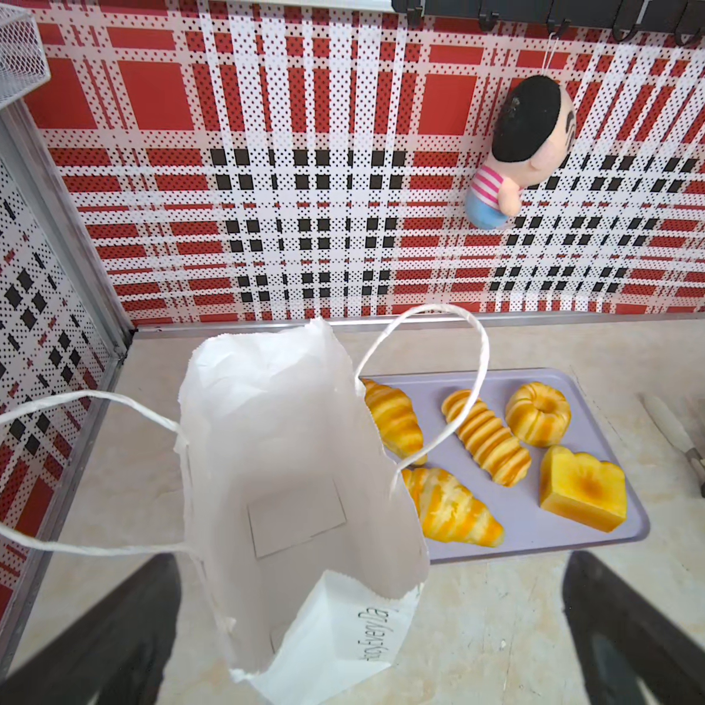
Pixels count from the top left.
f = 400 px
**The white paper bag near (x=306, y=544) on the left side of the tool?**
yep

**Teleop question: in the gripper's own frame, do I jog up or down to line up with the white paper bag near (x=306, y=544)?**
down

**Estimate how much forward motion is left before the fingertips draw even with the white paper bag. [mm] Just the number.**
257

